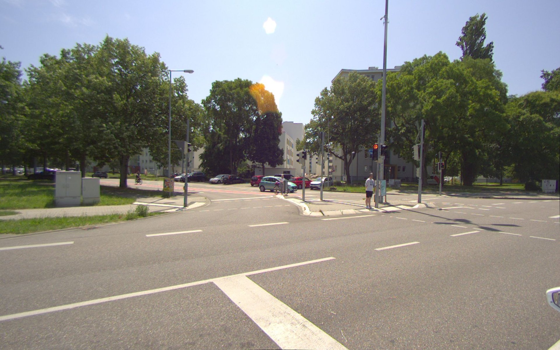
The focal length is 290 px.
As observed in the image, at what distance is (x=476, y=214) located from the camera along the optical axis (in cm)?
1157

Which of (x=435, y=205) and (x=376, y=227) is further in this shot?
(x=435, y=205)

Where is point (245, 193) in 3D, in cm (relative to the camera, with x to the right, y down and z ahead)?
(-289, 126, 2255)

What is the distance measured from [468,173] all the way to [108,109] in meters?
59.3

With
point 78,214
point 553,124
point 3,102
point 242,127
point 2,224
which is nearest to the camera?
point 2,224

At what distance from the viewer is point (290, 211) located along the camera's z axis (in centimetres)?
1234

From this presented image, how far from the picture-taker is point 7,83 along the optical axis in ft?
99.1

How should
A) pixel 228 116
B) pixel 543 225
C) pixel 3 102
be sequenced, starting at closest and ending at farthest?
pixel 543 225
pixel 3 102
pixel 228 116

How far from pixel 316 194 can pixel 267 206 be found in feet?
29.7

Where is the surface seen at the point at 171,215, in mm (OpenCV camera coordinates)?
(-4069, 1354, 10567)

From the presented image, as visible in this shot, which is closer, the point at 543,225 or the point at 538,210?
the point at 543,225

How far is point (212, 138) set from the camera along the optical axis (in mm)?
64054

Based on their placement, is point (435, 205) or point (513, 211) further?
point (435, 205)

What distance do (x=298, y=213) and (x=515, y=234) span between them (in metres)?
6.63

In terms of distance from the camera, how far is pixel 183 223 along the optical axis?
896 centimetres

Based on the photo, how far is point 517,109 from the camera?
33.3 metres

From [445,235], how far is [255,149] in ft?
179

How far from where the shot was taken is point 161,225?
27.6ft

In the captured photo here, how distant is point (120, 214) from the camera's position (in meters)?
10.5

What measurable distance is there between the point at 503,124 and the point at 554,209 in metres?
22.5

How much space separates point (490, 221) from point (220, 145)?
56.9 m

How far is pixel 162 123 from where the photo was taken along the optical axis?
2643 centimetres

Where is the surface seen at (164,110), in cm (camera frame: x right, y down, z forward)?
(-985, -536, 2410)
